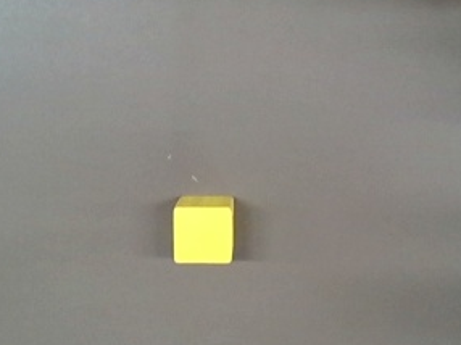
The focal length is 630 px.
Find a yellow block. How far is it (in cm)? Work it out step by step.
Location: (205, 229)
Endpoints: (203, 195), (203, 263)
Span in the image = 263 − 195 = 68 px
True span ≈ 5.9 cm
Distance = focal length × true span / span in the image = 630 × 5.9 / 68 = 54.7 cm
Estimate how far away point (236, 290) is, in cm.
59.1
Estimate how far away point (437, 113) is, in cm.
56.2
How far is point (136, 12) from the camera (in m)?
0.556
